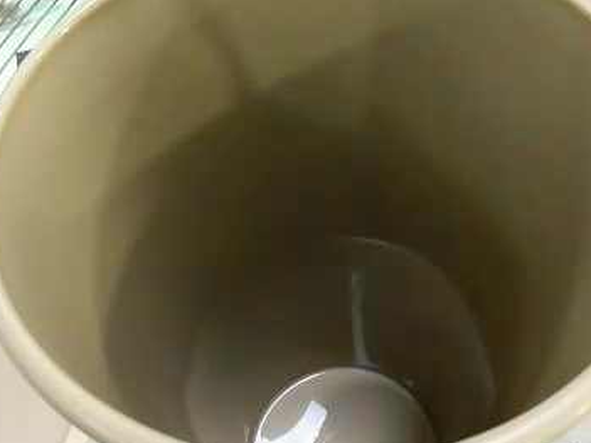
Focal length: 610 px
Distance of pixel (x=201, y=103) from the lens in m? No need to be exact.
0.12 meters
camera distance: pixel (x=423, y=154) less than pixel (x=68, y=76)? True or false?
false
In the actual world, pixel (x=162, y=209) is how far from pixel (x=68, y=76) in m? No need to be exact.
0.04 meters
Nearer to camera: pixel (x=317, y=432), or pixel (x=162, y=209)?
pixel (x=162, y=209)
